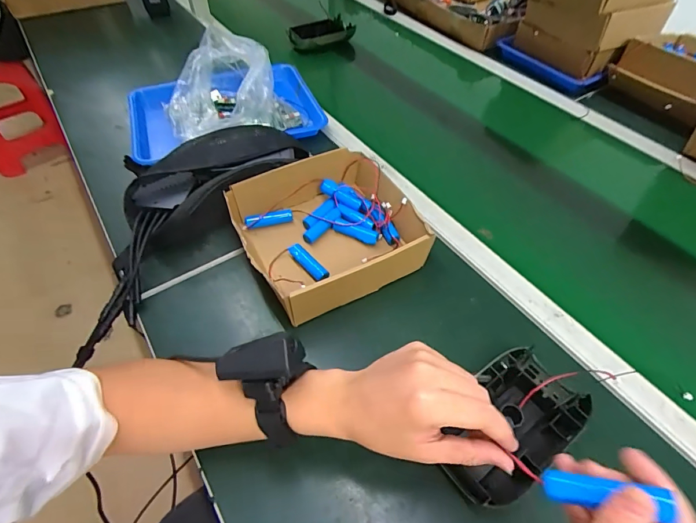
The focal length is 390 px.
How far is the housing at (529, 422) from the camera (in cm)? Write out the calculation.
Edges: (560, 380), (462, 494)
Actual span ≈ 14.8 cm
Span in pixels = √((560 − 462)² + (494 − 380)²) = 150 px
Distance from the camera = focal length × actual span / span in pixels = 390 × 14.8 / 150 = 38.5 cm
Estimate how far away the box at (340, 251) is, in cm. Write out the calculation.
Edges: (249, 262), (403, 193)
Actual span ≈ 23.0 cm
Span in pixels = √((403 − 249)² + (262 − 193)²) = 169 px
Distance from the camera = focal length × actual span / span in pixels = 390 × 23.0 / 169 = 53.1 cm
